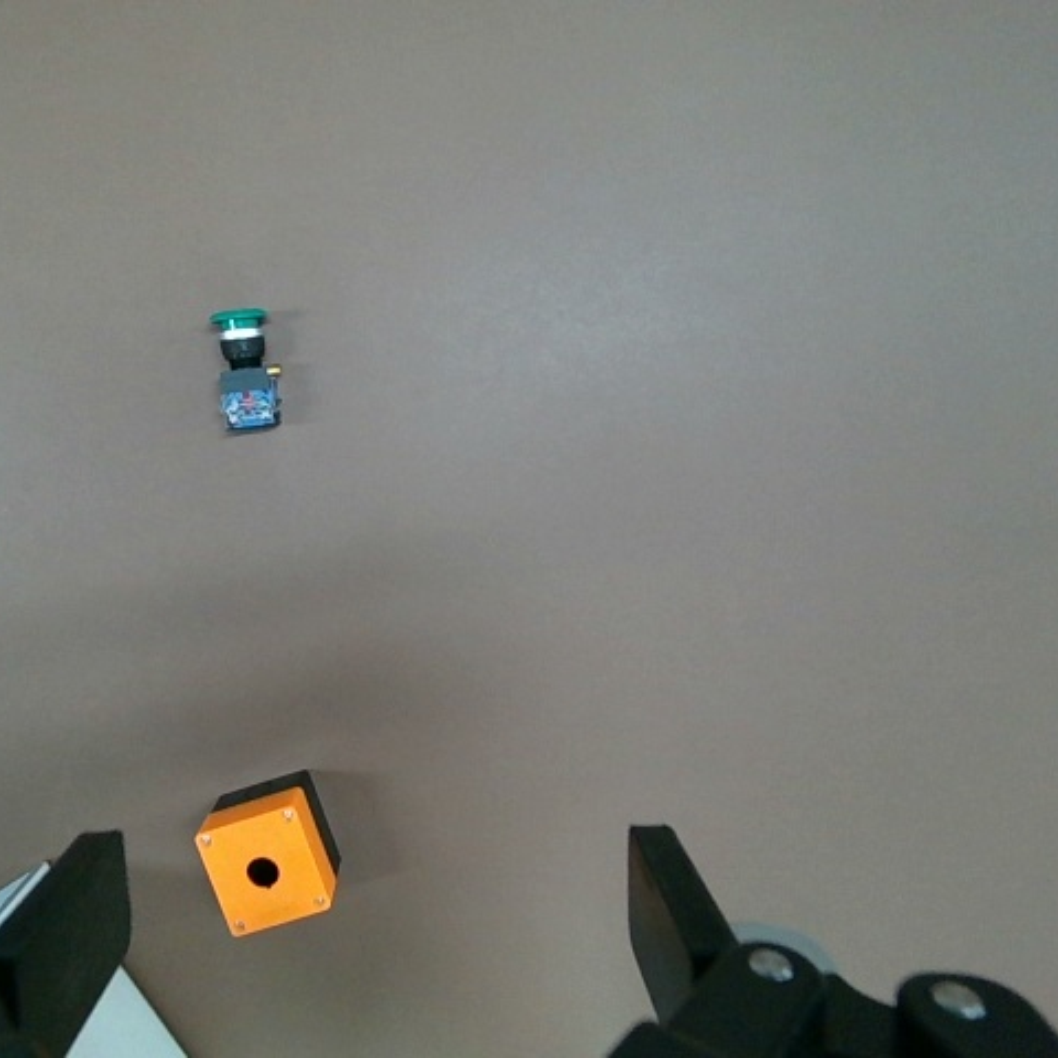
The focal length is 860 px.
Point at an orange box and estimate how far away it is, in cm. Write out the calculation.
Location: (265, 851)
Opposite edges: (247, 790), (289, 922)
Size in pixels = sqrt((289 - 247)^2 + (922 - 790)^2) = 139 px
Actual size: about 9.4 cm
Depth = focal length * actual size / size in pixels = 860 * 9.4 / 139 = 58.2 cm
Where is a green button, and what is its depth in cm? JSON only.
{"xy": [247, 371], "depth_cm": 56.1}
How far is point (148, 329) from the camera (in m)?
0.585
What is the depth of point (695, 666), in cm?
61.2
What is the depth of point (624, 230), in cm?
57.1
